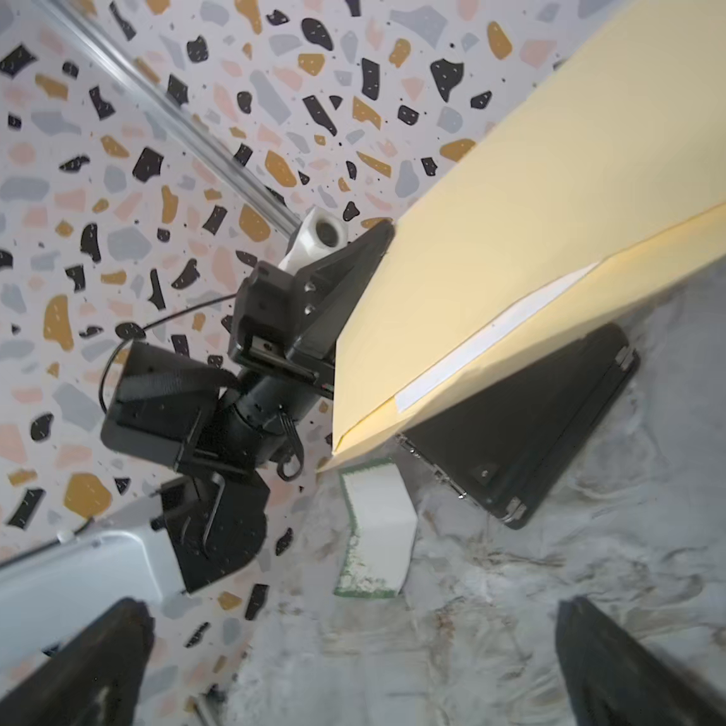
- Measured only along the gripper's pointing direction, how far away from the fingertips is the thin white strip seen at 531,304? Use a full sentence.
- To be level with the thin white strip seen at 531,304, the gripper must still advance 0.081 meters.
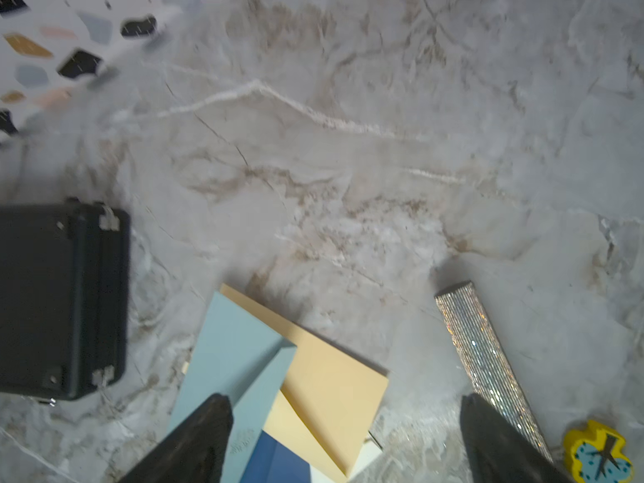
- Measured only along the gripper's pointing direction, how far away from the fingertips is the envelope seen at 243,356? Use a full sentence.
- To be level with the envelope seen at 243,356, the gripper must still advance 0.159 meters.
